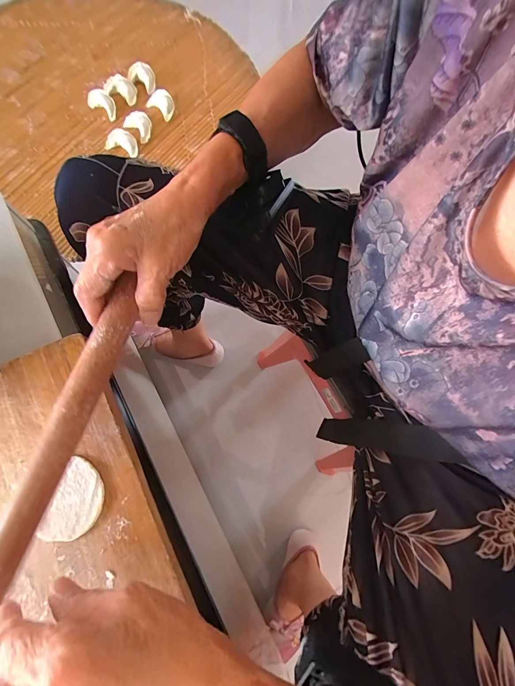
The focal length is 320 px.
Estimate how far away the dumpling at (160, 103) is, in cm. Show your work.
Endpoints: (150, 94), (174, 112)
Actual span ≈ 5.7 cm
Span in pixels = √((174 - 150)² + (112 - 94)²) = 30 px
Depth = focal length · actual span / span in pixels = 320 · 5.7 / 30 = 60.8 cm
